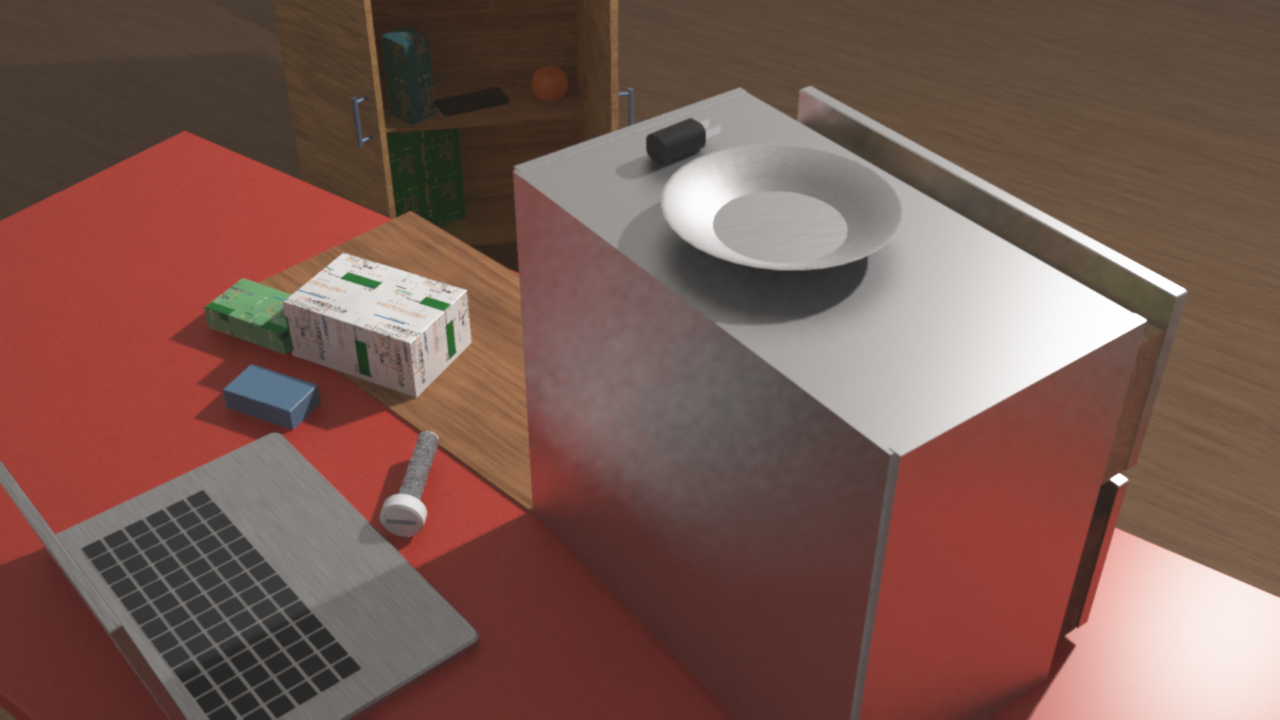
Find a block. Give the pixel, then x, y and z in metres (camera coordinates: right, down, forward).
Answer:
(272, 396), at (-0.347, 0.035, 1.320)

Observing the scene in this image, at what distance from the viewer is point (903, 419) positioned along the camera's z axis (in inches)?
31.38

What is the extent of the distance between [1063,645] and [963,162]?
2603 mm

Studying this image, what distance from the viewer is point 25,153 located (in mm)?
3577

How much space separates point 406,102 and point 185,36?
1452 millimetres

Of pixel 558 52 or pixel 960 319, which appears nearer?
pixel 960 319

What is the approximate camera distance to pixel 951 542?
86.3cm

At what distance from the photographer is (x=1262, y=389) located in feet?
9.296

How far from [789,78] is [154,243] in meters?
2.639

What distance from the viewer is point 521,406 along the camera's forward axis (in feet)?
4.403

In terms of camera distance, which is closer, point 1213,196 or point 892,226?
point 892,226

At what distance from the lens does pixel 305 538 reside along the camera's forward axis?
118.7 cm

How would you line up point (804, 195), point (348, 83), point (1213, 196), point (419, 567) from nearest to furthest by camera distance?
point (804, 195) < point (419, 567) < point (348, 83) < point (1213, 196)

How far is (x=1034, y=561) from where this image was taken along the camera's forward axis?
0.955 meters

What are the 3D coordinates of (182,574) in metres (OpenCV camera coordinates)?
(-0.377, 0.177, 1.152)

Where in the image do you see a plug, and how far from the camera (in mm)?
(679, 139), 1021 mm

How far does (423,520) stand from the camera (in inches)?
46.96

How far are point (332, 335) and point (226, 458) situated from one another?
16.3 centimetres

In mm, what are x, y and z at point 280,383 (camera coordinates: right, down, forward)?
(-344, 22, 1336)
